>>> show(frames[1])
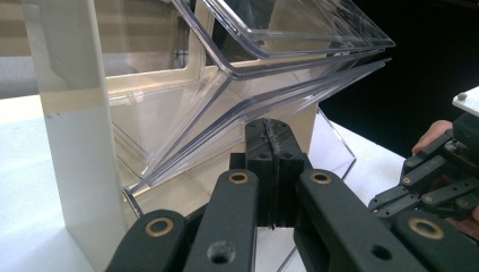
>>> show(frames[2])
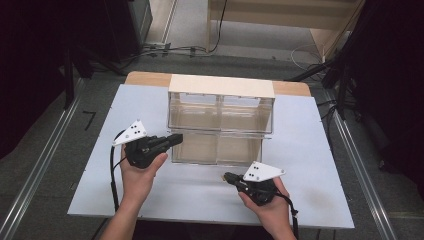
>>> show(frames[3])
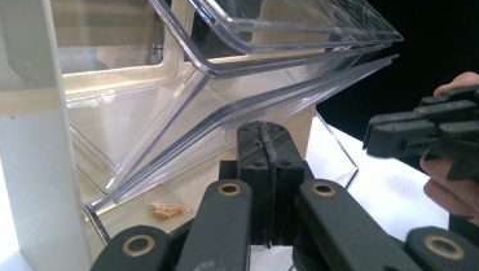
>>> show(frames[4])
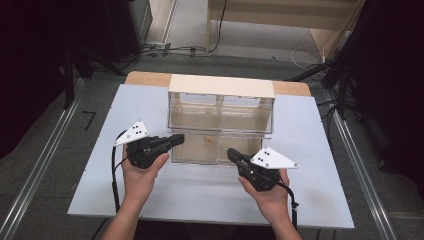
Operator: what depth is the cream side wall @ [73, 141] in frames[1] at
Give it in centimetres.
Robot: About 14.2 cm
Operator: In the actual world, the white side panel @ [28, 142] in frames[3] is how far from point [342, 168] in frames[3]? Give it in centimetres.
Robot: About 42.1 cm
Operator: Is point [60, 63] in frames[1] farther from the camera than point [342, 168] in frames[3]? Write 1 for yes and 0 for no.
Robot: 0
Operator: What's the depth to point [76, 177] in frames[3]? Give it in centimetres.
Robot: About 11.2 cm
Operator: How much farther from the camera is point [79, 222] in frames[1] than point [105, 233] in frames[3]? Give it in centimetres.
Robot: 6.3 cm
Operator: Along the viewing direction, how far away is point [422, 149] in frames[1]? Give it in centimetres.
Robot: About 22.5 cm
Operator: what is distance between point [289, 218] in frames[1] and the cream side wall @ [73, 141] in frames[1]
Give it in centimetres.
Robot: About 13.0 cm
